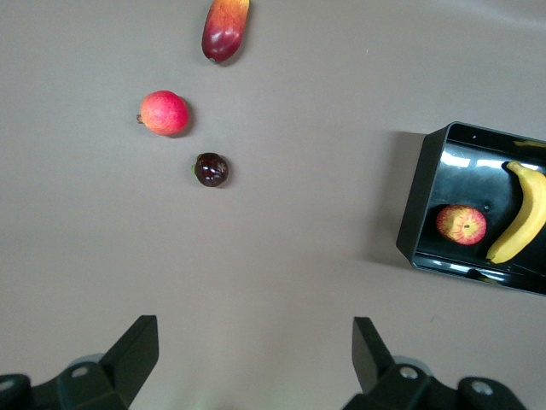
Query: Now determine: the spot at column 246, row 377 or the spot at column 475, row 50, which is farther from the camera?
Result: The spot at column 246, row 377
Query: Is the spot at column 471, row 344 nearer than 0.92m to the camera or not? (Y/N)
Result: Y
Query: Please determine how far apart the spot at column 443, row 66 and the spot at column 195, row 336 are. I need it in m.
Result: About 0.700m
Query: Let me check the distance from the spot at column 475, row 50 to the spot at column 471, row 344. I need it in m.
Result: About 0.564m
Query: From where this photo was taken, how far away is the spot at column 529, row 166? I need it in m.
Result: About 0.612m
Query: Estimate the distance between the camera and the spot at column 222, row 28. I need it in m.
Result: About 0.537m
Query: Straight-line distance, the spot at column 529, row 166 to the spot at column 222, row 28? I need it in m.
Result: About 0.606m
